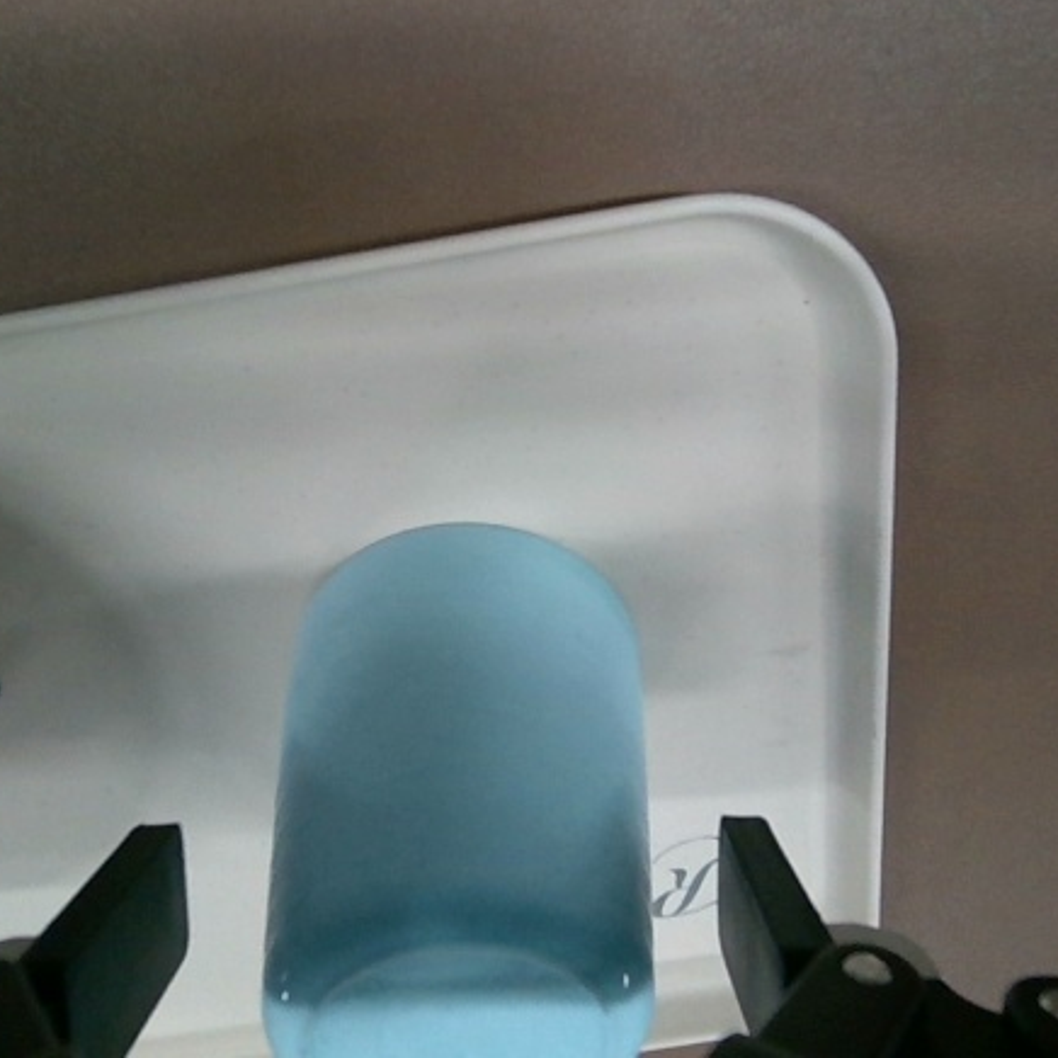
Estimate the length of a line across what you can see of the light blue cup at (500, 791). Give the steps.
Real size: about 5.9 cm
Opposite edges: (277, 791), (646, 791)
Size in the image = 646 - 277 = 369 px
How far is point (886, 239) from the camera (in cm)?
16.9
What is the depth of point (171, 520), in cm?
18.6
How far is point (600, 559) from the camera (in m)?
0.194
